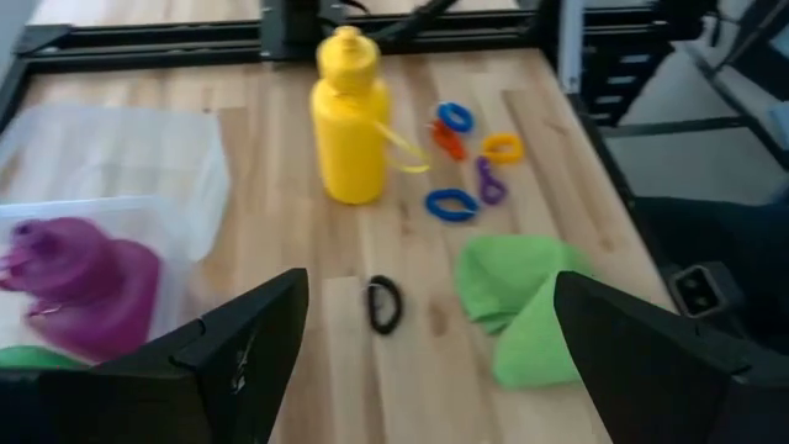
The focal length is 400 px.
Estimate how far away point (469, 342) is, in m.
0.383
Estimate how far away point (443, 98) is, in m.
0.556
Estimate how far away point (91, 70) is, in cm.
54.2
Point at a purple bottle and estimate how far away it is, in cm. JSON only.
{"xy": [89, 273], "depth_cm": 21.7}
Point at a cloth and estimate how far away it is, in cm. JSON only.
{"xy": [508, 267], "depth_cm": 37.5}
